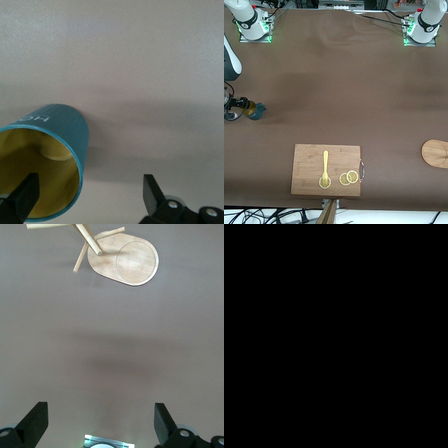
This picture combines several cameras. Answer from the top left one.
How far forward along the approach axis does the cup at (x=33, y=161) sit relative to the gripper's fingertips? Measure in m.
0.05m in the pointing direction.
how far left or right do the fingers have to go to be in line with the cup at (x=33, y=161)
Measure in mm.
Looks like 72mm left.
